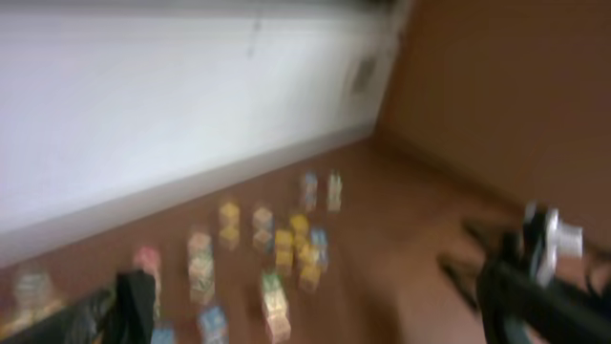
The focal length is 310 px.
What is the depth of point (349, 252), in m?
0.630
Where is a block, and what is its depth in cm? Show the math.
Position in the image: (310, 271)
Edge pixels: (307, 290), (311, 265)
Span in pixels = sqrt((311 - 307)**2 + (290 - 265)**2) = 25 px
Real span ~ 4.5 cm
Depth = focal length * real span / span in pixels = 310 * 4.5 / 25 = 55.8 cm
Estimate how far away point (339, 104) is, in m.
0.977
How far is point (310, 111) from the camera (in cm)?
90.1
